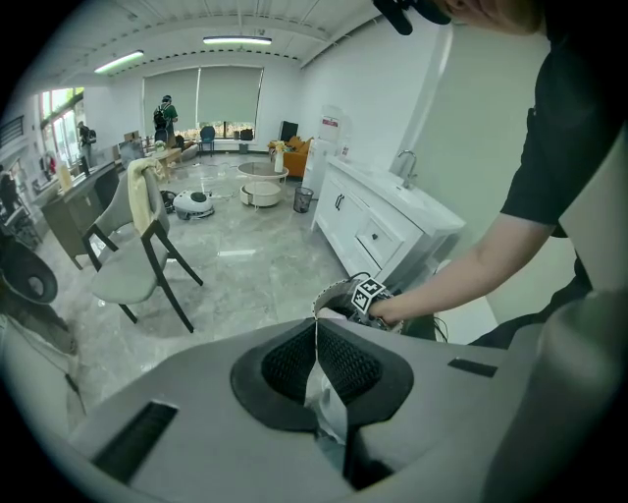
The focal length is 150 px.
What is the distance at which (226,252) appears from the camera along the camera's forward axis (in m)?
1.193

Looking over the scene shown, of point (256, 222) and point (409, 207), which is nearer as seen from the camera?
point (409, 207)

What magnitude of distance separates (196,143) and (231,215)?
384.4 cm

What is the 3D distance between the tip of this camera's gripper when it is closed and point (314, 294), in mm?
1045

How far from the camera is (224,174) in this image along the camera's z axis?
2467 mm

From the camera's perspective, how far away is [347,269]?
1.124m

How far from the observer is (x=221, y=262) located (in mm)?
1108

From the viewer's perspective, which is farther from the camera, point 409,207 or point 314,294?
point 314,294

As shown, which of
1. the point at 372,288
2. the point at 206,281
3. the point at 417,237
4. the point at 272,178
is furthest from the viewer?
the point at 272,178

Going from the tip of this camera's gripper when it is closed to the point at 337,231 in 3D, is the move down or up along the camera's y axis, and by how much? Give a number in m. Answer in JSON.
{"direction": "up", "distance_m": 0.188}

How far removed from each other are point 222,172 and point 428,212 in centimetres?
338.9

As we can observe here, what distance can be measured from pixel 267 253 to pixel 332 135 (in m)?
1.784

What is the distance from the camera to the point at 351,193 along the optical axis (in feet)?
3.229

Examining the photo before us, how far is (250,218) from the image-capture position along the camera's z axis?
162.1 centimetres

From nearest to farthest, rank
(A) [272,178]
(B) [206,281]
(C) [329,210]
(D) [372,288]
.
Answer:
(D) [372,288]
(B) [206,281]
(C) [329,210]
(A) [272,178]

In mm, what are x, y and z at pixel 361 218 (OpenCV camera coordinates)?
(299, -187, 929)

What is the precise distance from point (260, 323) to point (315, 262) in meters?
0.698

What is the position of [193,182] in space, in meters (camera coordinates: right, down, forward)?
(-2.131, -1.142, 2.044)

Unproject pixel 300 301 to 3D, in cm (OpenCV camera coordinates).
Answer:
(-10.8, 39.2, 104.2)

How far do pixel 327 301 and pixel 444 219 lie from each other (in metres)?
0.837

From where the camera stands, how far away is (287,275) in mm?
1181

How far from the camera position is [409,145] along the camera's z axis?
1.054 m

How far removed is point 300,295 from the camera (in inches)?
42.36

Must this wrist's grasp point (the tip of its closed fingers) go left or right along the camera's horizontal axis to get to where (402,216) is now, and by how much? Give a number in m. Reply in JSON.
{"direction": "right", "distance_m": 0.414}

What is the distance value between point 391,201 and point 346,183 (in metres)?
0.433

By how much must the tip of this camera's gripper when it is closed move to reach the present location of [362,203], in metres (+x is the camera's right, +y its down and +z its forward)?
(0.290, -0.330, 0.788)
